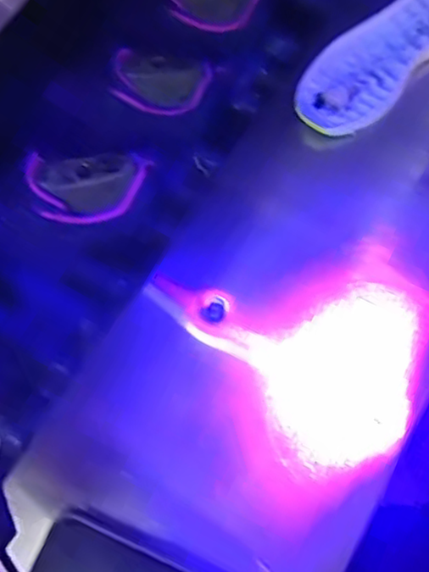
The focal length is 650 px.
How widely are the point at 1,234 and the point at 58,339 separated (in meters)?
0.115

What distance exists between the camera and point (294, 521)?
0.748 meters

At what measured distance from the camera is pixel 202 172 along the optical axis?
61.5cm

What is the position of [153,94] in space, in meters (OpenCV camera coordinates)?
(-0.052, -0.172, 0.572)

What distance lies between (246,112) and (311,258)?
0.454 metres

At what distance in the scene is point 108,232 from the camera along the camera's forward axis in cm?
60.6

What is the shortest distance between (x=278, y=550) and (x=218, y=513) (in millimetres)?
73

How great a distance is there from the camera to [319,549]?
0.733 meters

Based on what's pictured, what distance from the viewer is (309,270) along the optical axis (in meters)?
1.055

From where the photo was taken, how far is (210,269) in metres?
1.031

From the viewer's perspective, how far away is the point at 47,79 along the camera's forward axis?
2.155 ft

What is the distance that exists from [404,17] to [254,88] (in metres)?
0.161

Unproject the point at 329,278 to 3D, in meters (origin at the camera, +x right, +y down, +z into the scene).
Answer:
(0.189, -0.018, 1.049)

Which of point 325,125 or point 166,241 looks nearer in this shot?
point 325,125

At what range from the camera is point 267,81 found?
63.4cm

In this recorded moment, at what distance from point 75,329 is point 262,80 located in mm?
289

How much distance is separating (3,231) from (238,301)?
48.3 cm

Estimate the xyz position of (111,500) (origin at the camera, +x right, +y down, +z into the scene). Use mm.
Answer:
(-89, 192, 682)

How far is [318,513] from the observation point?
758 millimetres
